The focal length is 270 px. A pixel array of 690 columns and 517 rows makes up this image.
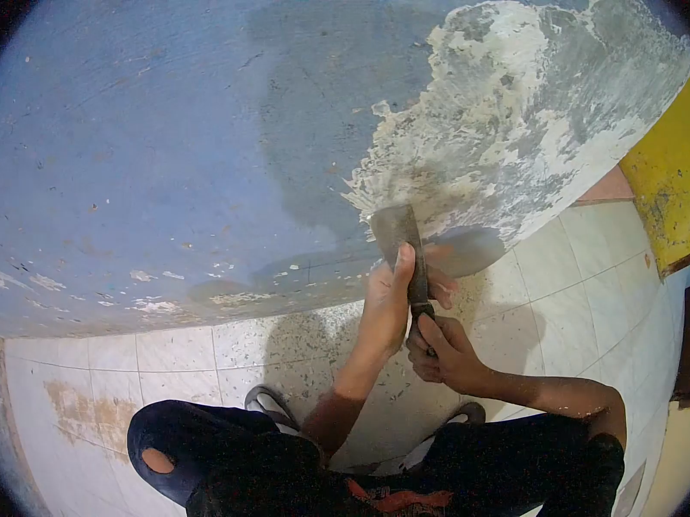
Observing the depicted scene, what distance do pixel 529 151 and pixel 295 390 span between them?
25.63 inches

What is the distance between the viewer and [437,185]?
0.232m

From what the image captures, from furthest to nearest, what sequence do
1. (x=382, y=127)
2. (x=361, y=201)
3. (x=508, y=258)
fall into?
(x=508, y=258) > (x=361, y=201) > (x=382, y=127)

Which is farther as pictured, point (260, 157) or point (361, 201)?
point (361, 201)

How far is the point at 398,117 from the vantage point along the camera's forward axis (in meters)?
0.149

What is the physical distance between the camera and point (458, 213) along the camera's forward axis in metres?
0.297

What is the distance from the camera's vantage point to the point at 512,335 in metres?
0.626

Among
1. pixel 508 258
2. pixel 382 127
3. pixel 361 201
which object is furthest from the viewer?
pixel 508 258

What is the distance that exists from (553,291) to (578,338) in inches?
7.95

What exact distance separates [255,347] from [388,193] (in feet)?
1.815

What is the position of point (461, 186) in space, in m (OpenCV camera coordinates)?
(0.115, -0.073, 0.239)

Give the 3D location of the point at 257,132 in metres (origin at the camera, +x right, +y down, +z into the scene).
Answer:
(-0.053, -0.076, 0.142)

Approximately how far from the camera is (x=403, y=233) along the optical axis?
0.836 ft

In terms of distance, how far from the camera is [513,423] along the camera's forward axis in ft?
1.650

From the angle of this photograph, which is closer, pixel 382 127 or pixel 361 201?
pixel 382 127

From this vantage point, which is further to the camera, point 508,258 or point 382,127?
point 508,258

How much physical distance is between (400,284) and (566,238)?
3.070 feet

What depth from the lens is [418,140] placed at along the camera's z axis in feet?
0.566

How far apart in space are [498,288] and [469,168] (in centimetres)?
59.8

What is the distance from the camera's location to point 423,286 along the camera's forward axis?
266mm

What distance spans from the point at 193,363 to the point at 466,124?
2.550 ft

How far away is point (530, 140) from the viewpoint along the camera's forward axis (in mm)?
173

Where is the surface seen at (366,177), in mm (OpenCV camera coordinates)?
(17, -65, 208)
